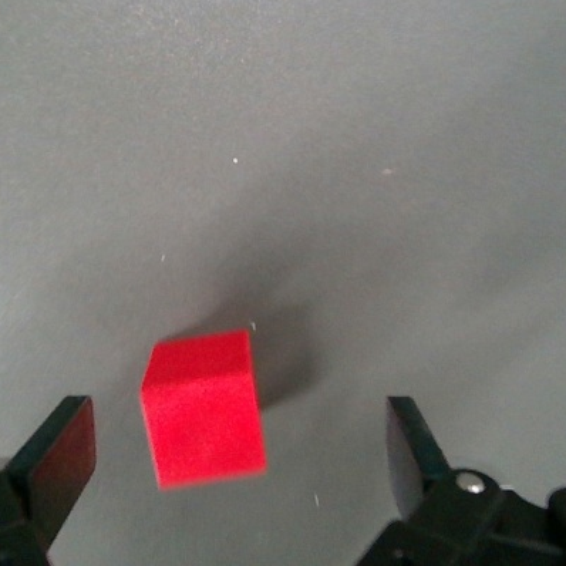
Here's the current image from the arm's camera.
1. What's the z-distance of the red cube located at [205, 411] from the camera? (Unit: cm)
15.9cm
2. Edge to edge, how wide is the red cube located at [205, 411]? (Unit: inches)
1.3in
